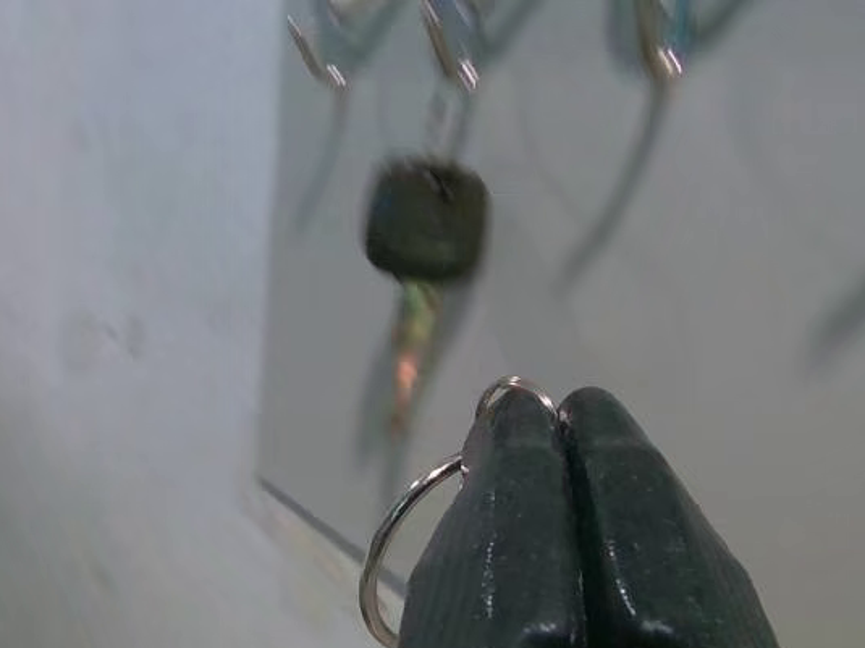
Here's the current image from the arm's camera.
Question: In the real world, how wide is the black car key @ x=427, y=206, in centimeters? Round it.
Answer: 3 centimeters

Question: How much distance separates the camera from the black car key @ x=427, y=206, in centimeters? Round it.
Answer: 17 centimeters

